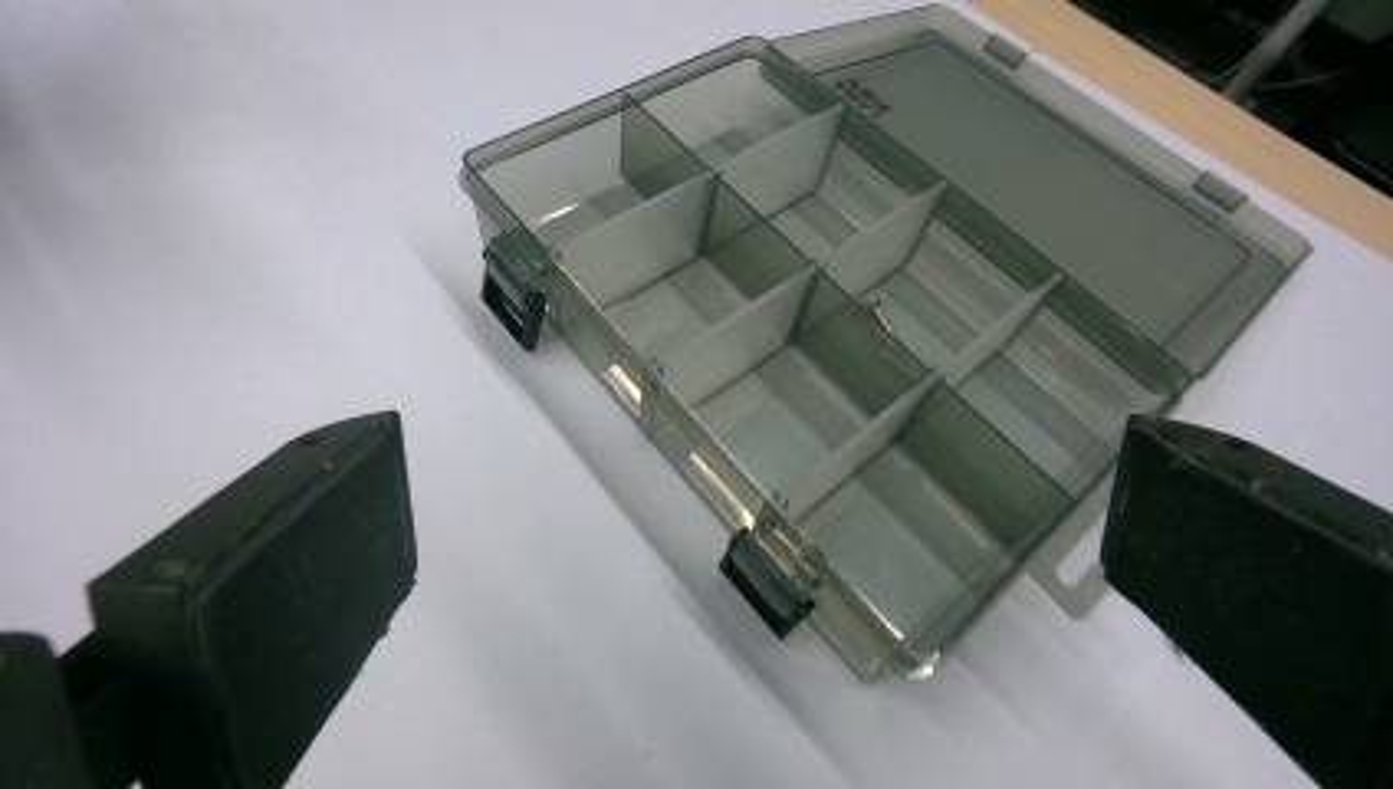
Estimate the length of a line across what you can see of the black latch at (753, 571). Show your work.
Actual size ~ 2.5 cm
Edges: (730, 545), (798, 621)
Size in the image = sqrt((798 - 730)**2 + (621 - 545)**2) = 102 px
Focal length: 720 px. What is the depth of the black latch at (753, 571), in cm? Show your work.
Depth = focal length * actual size / size in the image = 720 * 2.5 / 102 = 17.6 cm
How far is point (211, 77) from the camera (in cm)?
28.6
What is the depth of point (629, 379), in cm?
20.7
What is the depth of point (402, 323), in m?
0.235
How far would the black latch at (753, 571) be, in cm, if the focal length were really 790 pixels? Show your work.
Depth = focal length * actual size / size in the image = 790 * 2.5 / 102 = 19.4 cm
